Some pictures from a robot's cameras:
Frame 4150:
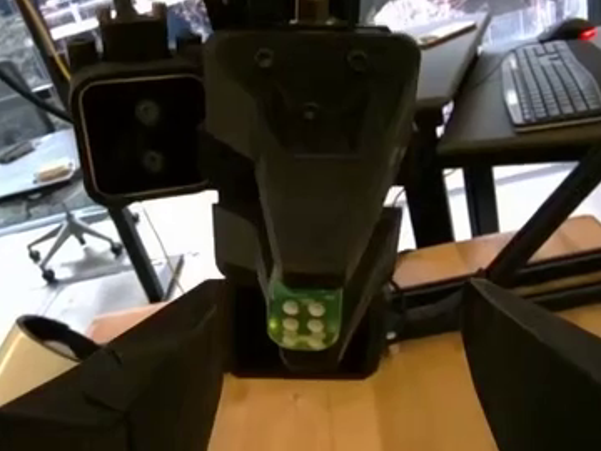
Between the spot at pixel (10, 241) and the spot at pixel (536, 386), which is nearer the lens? The spot at pixel (536, 386)
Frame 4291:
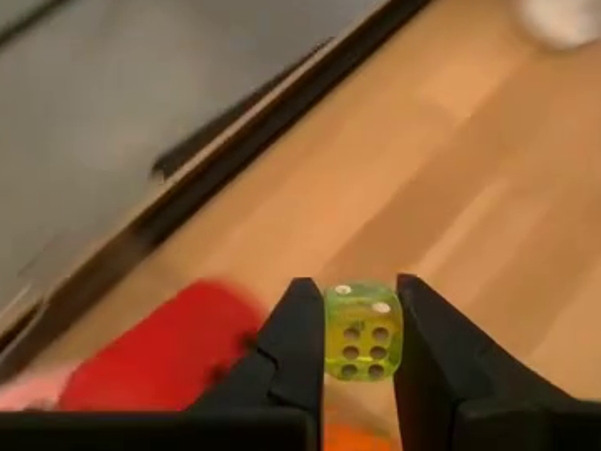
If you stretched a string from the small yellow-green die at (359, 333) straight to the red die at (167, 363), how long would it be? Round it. 19 cm
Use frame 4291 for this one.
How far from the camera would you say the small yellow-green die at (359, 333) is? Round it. 9 cm
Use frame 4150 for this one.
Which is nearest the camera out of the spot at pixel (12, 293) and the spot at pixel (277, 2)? The spot at pixel (277, 2)
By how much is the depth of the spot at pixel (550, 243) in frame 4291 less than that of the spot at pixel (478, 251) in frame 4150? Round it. 35 cm
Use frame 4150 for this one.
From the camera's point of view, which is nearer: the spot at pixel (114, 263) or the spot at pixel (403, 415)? The spot at pixel (403, 415)
